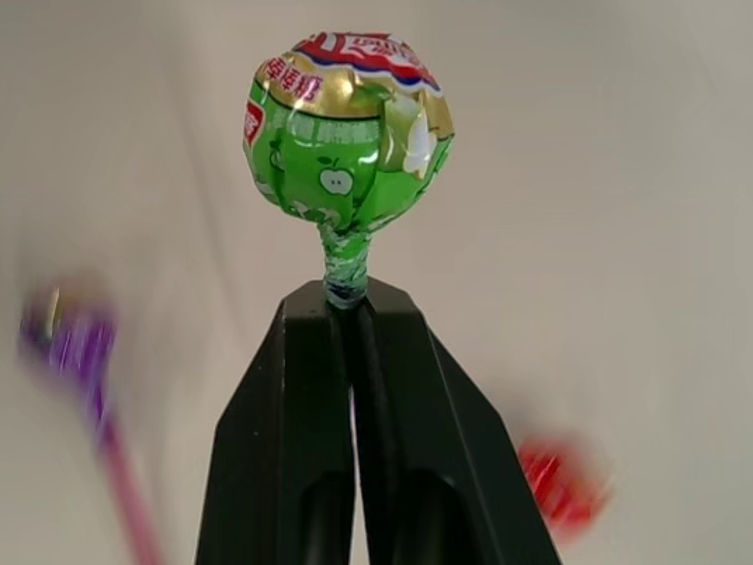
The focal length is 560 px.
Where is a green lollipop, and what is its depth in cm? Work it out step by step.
Position in the image: (350, 148)
Edge pixels: (274, 204), (443, 95)
Size in pixels = √((443 − 274)² + (204 − 95)²) = 201 px
Physical size ≈ 2.8 cm
Depth = focal length × physical size / size in pixels = 560 × 2.8 / 201 = 7.8 cm
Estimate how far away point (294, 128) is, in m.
0.073
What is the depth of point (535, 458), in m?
0.190
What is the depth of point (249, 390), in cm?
7.1
